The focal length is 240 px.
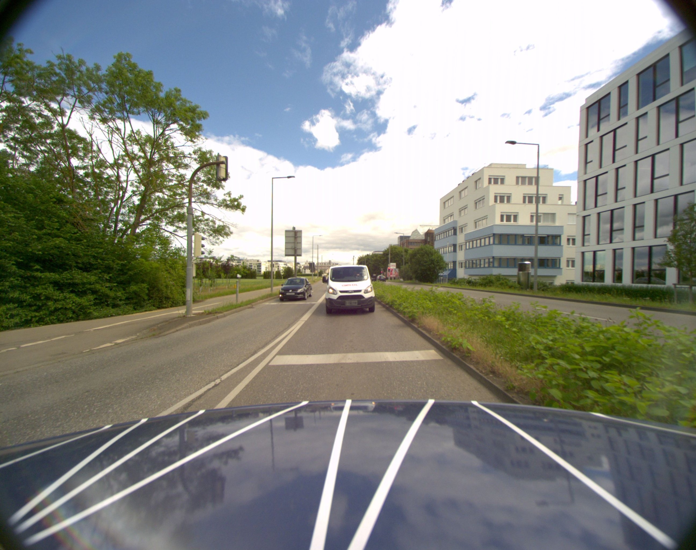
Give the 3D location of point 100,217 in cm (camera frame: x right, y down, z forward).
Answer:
(-1183, -285, 1162)

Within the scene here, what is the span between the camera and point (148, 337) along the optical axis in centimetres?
672

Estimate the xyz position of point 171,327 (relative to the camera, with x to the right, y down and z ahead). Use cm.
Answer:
(-557, 157, 766)

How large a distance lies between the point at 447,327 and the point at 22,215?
14384mm

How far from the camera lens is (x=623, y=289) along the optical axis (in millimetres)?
19642

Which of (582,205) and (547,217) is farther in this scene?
(547,217)

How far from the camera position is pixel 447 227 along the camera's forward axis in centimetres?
5553

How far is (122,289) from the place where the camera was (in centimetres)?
1155

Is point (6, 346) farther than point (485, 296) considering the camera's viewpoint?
No

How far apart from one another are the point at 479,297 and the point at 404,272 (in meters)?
30.9

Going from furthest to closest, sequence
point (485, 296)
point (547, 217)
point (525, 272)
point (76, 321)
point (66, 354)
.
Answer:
1. point (547, 217)
2. point (525, 272)
3. point (485, 296)
4. point (76, 321)
5. point (66, 354)

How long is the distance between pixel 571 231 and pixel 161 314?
54.3 m

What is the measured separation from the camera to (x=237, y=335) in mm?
7041

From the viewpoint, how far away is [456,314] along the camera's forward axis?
7.22m

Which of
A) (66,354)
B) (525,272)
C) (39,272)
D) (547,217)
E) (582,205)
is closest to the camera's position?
(66,354)

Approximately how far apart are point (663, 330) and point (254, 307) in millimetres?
14892

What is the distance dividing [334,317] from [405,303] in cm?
283

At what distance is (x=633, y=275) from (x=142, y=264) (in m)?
34.4

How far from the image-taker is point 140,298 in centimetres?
1261

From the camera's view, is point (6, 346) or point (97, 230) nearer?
point (6, 346)

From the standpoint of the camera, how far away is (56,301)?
28.3 feet

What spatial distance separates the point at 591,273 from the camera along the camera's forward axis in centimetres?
2419

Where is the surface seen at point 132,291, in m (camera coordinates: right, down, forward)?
(-10.09, 0.65, 11.39)
